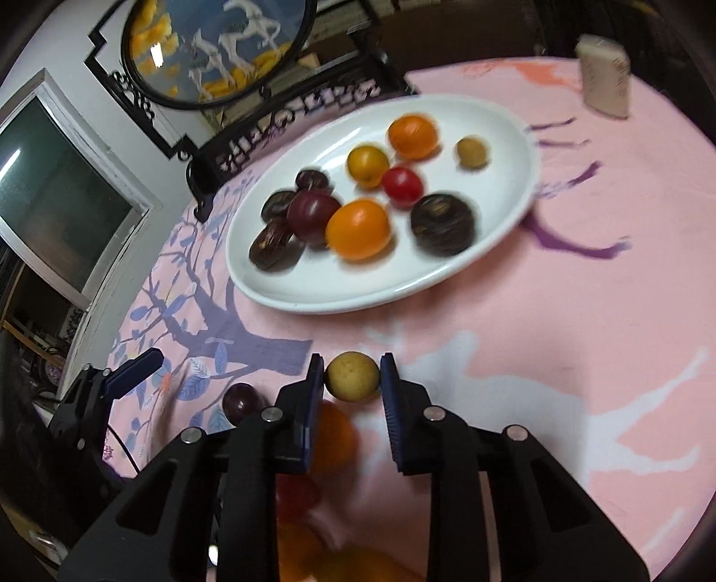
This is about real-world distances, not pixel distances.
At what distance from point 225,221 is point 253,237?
0.478 ft

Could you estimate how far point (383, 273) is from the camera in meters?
0.163

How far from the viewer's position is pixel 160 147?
0.339m

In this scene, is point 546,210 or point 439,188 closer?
point 546,210

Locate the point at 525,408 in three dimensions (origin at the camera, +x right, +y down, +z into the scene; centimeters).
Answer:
(7.6, 5.1, 9.7)

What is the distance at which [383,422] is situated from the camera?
0.124m

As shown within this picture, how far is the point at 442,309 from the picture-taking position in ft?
0.463

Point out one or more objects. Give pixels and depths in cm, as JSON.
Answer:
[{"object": "small yellowish round fruit", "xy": [352, 374], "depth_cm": 11.6}, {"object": "white oval plate", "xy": [492, 201], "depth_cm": 15.3}, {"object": "dark cherry", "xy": [241, 401], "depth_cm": 14.0}]

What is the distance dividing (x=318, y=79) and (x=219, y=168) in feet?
0.751

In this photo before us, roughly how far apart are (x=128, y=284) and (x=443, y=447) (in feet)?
4.446

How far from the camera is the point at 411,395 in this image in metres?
0.091

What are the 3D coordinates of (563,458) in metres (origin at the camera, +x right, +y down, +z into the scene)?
(0.089, 0.071, 0.075)

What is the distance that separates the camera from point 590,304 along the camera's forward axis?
0.337ft

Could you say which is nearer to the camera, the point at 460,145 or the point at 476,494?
the point at 476,494

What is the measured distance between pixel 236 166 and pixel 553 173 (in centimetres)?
45.8

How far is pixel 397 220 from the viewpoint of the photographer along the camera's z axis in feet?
0.589

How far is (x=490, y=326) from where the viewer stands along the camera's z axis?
12.5cm

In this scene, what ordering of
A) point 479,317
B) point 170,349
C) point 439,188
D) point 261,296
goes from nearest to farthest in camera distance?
point 479,317 < point 261,296 < point 439,188 < point 170,349
